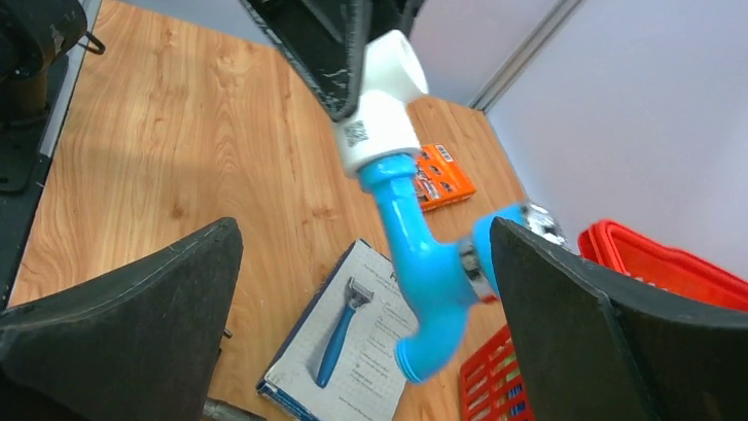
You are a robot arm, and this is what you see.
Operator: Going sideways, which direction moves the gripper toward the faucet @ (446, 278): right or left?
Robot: Right.
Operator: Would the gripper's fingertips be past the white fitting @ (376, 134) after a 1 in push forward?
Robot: No.
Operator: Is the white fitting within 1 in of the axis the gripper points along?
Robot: Yes.
